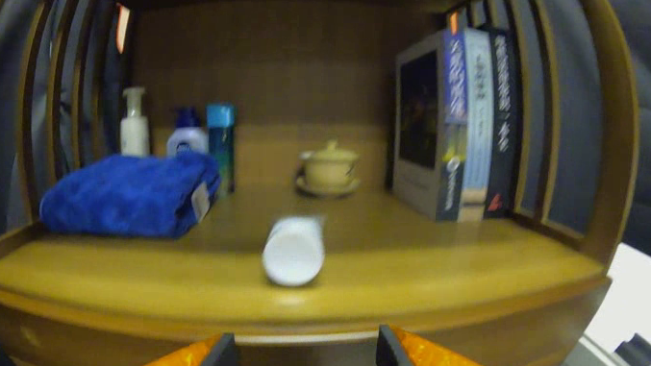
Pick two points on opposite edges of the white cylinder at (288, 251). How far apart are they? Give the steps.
Actual size ≈ 3.8 cm
Opposite edges: (262, 251), (324, 251)
Size in the image = 324 - 262 = 62 px
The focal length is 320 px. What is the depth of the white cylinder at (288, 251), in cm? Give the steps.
Distance = focal length * actual size / size in the image = 320 * 3.8 / 62 = 19.6 cm
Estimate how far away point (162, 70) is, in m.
0.44
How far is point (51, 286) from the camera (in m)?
0.17
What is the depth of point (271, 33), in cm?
43.8
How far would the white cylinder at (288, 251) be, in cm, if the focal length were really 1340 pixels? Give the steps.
Distance = focal length * actual size / size in the image = 1340 * 3.8 / 62 = 82.1 cm
